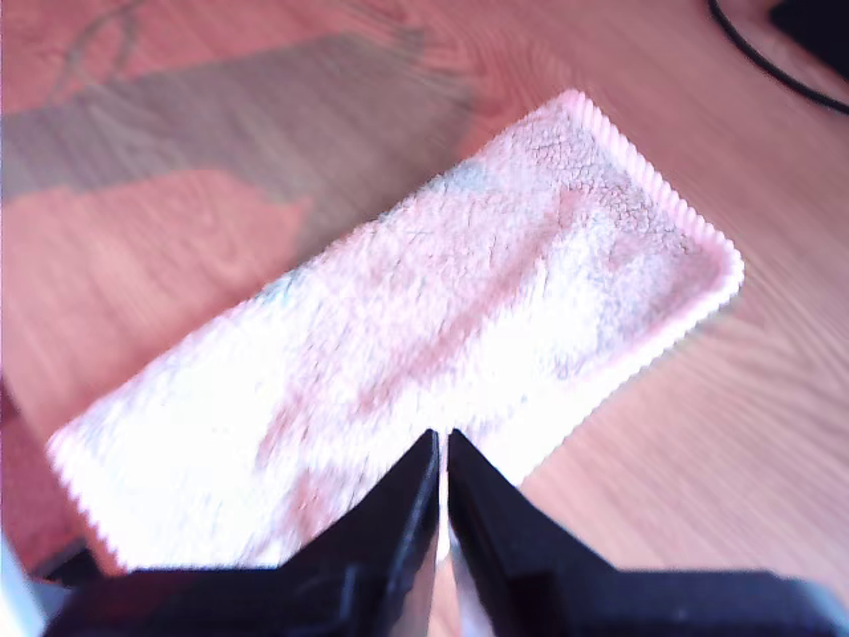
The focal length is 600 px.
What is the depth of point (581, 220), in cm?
28.3
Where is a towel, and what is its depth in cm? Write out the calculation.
Location: (438, 320)
Edges: (118, 562), (679, 198)
Apparent size = √((679 - 118)² + (562 - 198)²) = 669 px
Actual size ≈ 27.8 cm
Depth = focal length · actual size / apparent size = 600 · 27.8 / 669 = 24.9 cm
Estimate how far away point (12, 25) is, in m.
0.362
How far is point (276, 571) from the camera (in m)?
0.057
